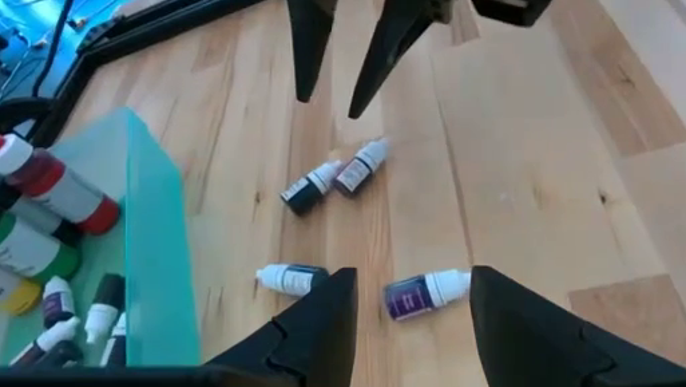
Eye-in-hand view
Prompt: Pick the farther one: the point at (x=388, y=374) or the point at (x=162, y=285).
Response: The point at (x=162, y=285).

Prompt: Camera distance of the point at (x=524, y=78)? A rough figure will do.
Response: ~30 cm.

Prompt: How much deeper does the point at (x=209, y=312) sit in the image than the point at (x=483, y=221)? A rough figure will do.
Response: ~4 cm.

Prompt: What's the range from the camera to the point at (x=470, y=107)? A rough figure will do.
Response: ~31 cm.

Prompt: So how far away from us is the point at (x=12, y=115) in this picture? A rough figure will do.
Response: ~55 cm.

